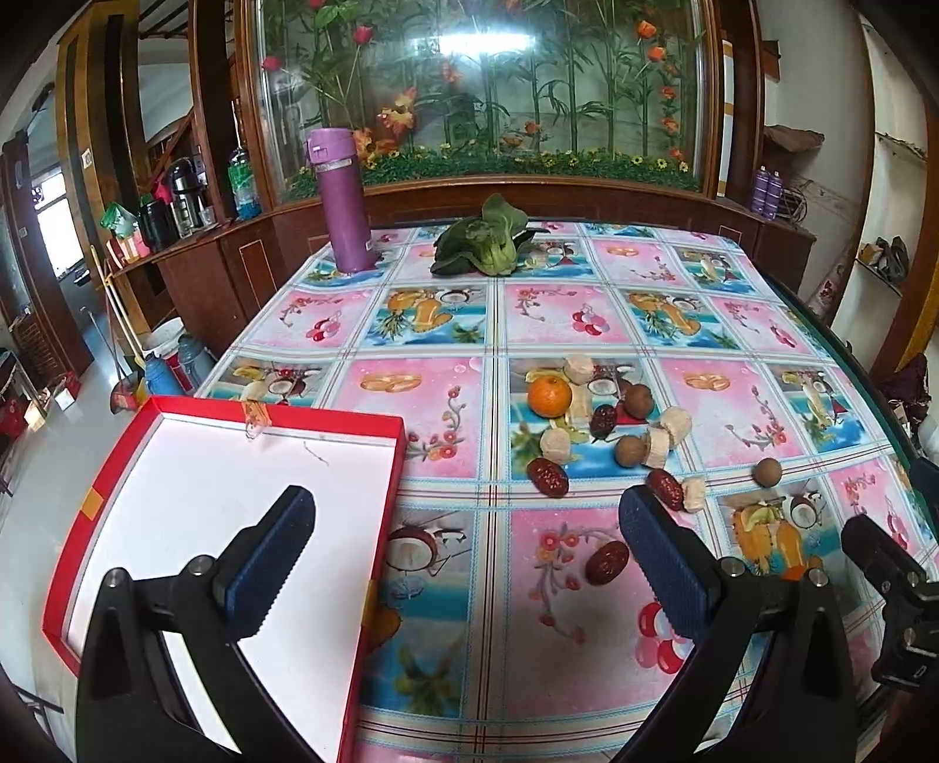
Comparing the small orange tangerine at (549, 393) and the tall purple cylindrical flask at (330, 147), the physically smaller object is the small orange tangerine.
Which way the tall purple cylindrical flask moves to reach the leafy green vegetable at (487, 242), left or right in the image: right.
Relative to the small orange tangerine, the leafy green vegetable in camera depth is farther.
